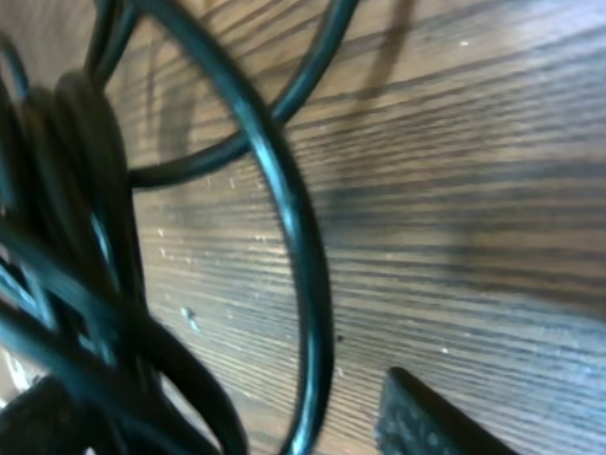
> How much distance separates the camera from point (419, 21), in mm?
94 millimetres
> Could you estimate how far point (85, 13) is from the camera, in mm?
177 millimetres
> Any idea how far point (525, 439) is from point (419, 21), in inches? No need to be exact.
4 inches
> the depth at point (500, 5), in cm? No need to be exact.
8 centimetres
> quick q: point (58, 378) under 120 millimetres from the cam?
yes
